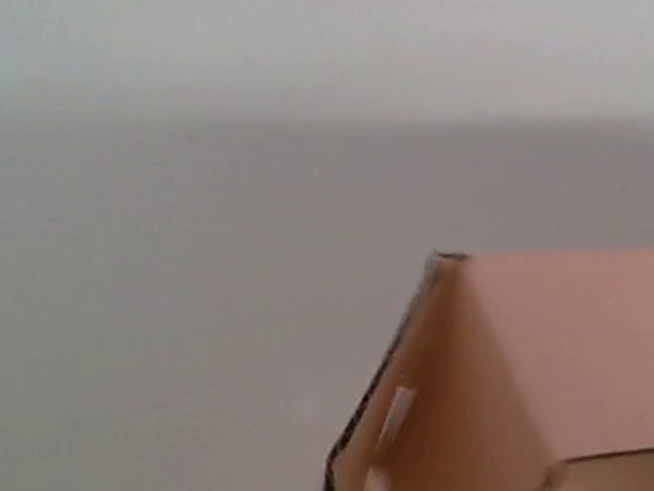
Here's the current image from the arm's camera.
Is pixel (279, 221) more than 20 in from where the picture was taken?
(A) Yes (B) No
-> (B)
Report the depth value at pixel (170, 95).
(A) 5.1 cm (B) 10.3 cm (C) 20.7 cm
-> (C)
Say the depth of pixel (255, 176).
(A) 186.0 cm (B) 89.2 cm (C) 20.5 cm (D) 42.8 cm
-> (C)
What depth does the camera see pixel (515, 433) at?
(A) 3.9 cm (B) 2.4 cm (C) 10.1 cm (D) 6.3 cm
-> (C)
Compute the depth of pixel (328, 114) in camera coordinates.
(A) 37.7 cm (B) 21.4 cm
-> (B)
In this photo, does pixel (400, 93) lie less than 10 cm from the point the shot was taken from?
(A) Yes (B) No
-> (B)
